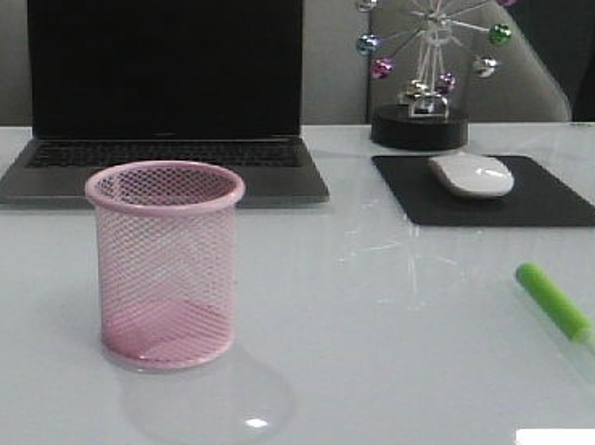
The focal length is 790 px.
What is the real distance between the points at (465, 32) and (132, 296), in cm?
86.0
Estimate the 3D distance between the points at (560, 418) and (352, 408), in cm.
10.5
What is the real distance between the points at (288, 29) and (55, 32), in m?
0.254
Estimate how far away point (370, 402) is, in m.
0.422
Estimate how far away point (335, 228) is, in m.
0.657
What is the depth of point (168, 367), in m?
0.447
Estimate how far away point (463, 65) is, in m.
1.095
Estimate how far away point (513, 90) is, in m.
1.031
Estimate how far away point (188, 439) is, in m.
0.397
